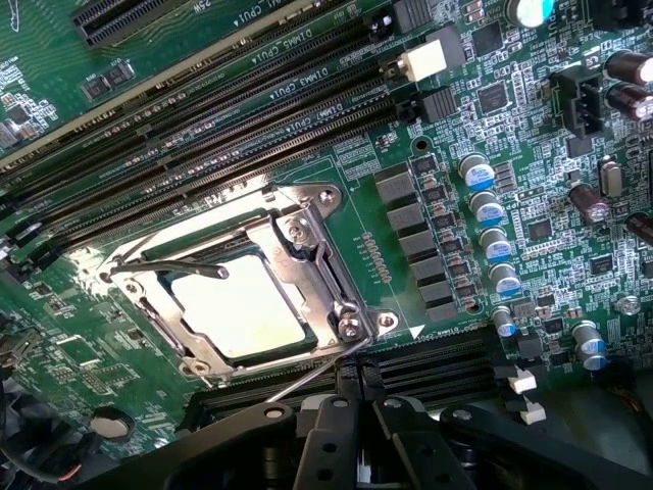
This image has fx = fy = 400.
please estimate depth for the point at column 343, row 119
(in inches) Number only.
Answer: 4
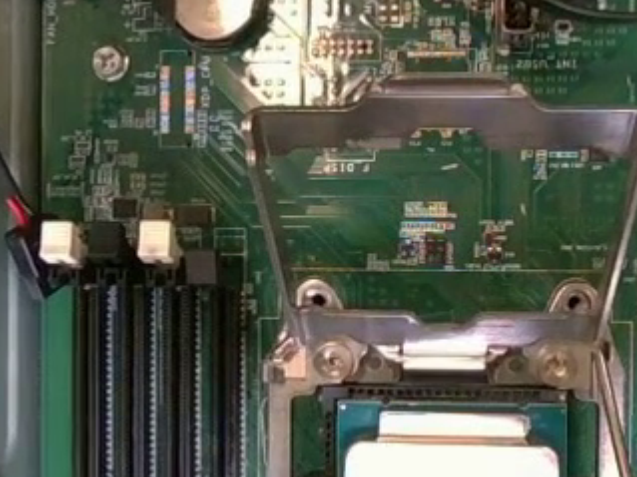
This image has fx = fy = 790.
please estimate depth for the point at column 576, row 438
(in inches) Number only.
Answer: 6
